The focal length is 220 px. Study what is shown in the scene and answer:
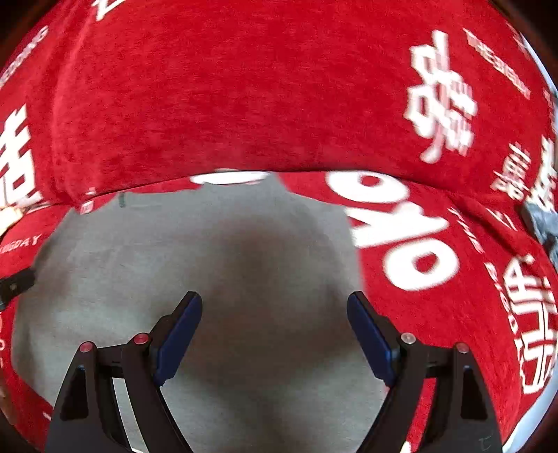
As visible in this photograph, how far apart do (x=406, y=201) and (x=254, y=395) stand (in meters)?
0.30

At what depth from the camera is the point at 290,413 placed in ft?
0.35

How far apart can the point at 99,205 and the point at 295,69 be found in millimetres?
338

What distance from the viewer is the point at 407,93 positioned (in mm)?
181

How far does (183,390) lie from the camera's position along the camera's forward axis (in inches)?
4.49

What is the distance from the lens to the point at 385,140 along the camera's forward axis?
23.5cm

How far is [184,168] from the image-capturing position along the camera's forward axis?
26.2cm

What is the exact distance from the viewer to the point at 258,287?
17.0 centimetres

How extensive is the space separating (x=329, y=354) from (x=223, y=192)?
207 millimetres

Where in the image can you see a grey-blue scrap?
[542, 220]

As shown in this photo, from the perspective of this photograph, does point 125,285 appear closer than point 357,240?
Yes

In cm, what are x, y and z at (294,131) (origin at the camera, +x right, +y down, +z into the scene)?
(2.5, -12.5, 22.8)

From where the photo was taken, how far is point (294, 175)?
0.894ft

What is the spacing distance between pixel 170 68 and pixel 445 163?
41.3cm

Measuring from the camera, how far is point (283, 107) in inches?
8.07

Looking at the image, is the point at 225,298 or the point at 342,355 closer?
the point at 342,355

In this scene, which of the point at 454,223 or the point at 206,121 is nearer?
the point at 206,121

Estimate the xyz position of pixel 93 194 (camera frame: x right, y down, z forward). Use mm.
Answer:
(-318, -77, 274)
